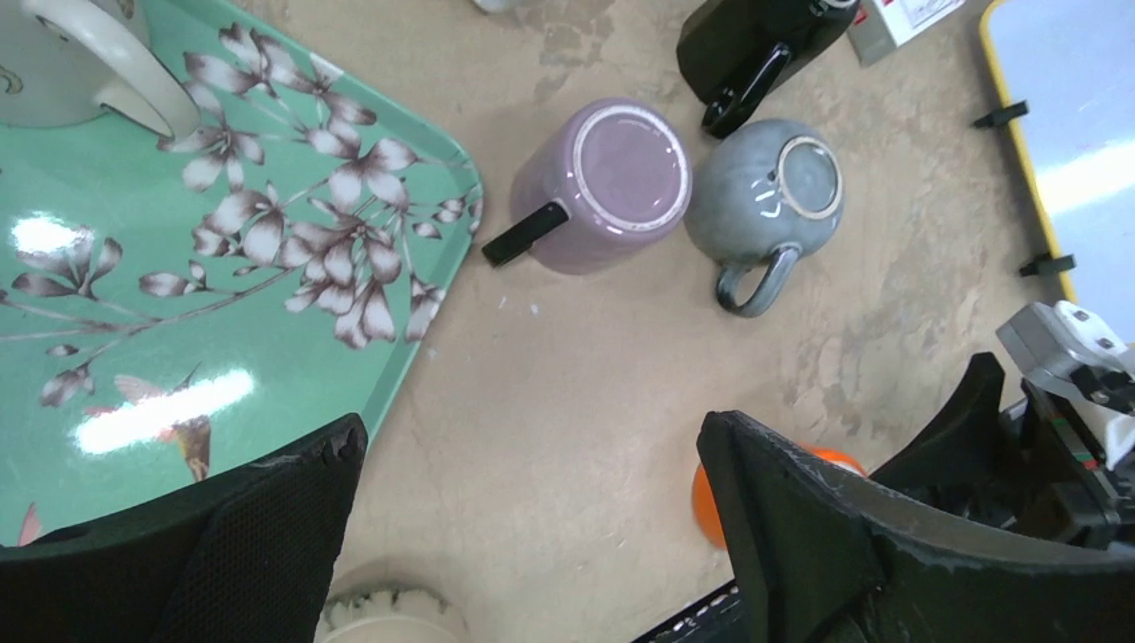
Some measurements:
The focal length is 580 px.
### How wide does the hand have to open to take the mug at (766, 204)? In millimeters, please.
About 100 millimeters.

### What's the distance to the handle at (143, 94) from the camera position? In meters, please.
About 0.226 meters.

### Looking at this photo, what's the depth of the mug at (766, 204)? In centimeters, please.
Roughly 35.1 centimeters.

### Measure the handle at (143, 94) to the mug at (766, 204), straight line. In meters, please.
Around 0.315 meters, point to point.

